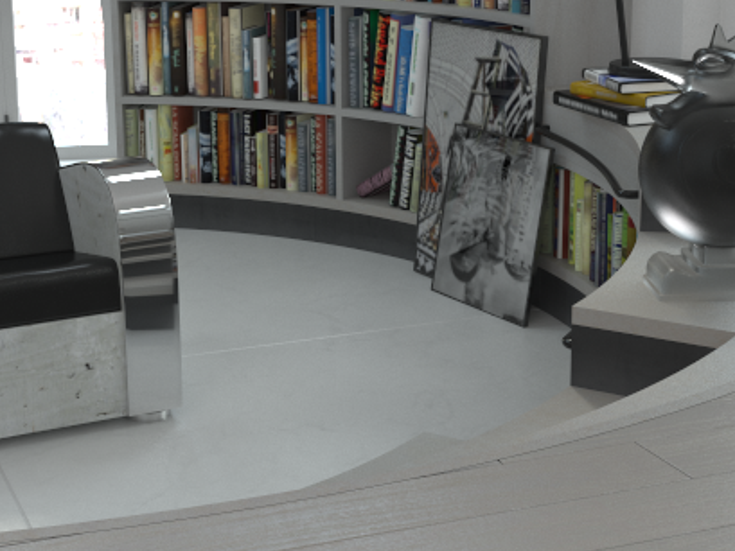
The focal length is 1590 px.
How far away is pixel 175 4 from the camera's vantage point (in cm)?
597

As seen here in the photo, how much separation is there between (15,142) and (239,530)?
2.66m

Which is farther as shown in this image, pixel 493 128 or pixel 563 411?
pixel 493 128

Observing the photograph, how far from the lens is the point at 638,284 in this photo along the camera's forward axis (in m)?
3.47

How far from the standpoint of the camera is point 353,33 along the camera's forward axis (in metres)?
5.59

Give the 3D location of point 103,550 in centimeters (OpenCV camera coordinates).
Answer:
(-30, 31, 182)

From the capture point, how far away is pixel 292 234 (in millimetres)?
5913

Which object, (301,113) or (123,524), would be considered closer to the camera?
(123,524)

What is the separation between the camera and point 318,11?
566 cm

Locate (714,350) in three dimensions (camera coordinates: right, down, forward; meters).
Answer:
(0.64, 0.14, 3.04)

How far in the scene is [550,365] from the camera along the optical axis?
14.9ft

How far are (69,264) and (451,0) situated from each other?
193 cm

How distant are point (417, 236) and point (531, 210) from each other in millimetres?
675

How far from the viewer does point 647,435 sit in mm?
2167

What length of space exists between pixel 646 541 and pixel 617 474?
0.62 feet

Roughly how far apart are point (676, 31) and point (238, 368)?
1.65 meters

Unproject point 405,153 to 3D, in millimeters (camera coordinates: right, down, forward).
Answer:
(129, -425, 5544)

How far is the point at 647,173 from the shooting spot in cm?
331

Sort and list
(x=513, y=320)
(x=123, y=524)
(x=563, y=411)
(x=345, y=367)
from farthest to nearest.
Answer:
(x=513, y=320) > (x=345, y=367) > (x=563, y=411) > (x=123, y=524)

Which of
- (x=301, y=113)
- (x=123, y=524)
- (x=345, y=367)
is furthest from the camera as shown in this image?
(x=301, y=113)

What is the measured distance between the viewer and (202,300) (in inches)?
203

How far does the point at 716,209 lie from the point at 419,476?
141 cm

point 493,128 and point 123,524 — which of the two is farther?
point 493,128
